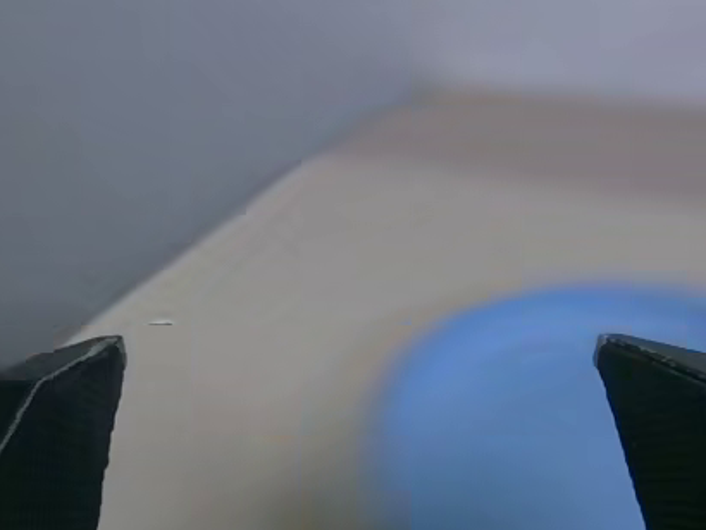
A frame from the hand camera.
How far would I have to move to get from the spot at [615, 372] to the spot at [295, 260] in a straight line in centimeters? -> 30.9 cm
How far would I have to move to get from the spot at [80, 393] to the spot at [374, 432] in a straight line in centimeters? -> 18.7 cm
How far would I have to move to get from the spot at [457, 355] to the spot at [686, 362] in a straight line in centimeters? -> 20.9 cm
